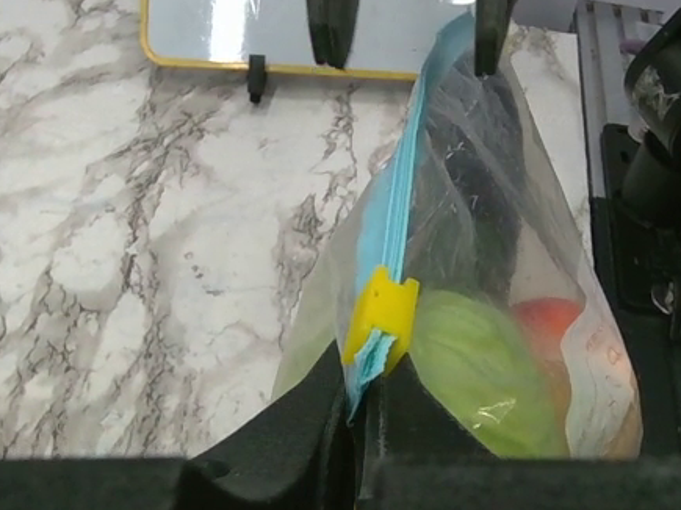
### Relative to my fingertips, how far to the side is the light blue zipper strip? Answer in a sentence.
I need to move sideways to line up with the light blue zipper strip, and the move is 0.2 inches right.

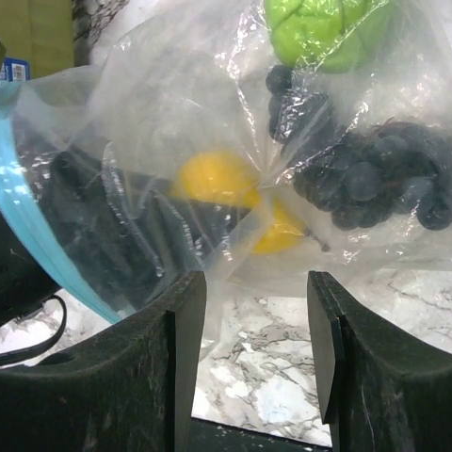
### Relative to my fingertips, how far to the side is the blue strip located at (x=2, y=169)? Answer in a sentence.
I need to move sideways to line up with the blue strip located at (x=2, y=169), and the move is 4.2 inches left.

